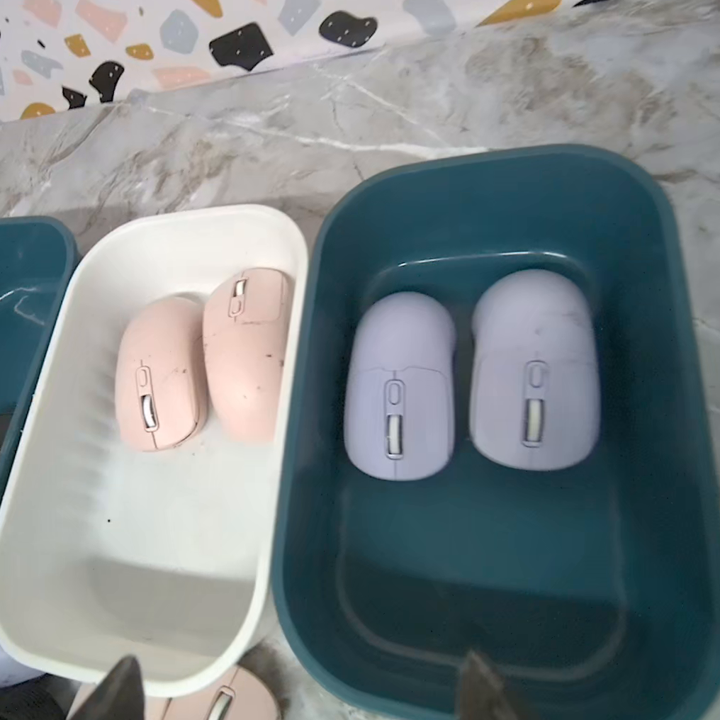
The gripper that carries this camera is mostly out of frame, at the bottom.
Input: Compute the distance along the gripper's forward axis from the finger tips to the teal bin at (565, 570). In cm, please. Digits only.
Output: 10.9
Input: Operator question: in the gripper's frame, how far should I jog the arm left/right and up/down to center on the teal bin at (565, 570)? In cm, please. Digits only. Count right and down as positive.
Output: 12.3, 7.6
